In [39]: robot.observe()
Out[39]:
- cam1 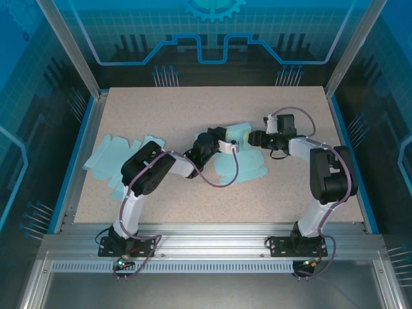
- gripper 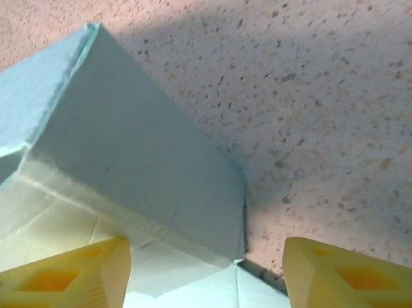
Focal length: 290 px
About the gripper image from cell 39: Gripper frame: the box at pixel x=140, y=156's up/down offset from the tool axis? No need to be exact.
0.03 m up.
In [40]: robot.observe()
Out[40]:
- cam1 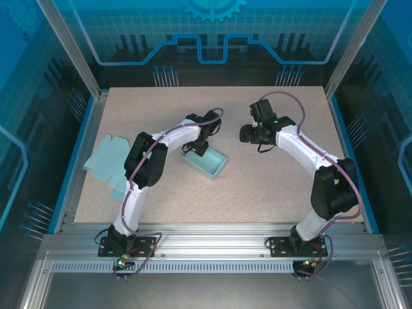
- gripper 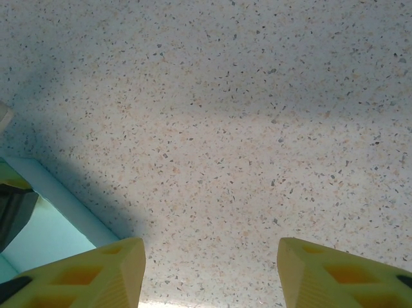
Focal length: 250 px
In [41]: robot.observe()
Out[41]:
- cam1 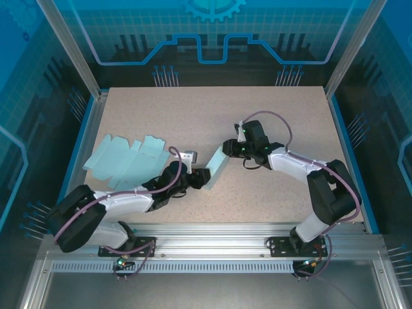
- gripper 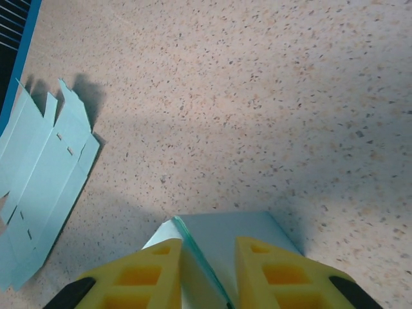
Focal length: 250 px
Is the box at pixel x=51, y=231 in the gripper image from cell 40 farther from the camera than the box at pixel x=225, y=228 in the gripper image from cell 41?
Yes.
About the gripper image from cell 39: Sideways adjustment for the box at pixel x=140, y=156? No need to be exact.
0.02 m left.
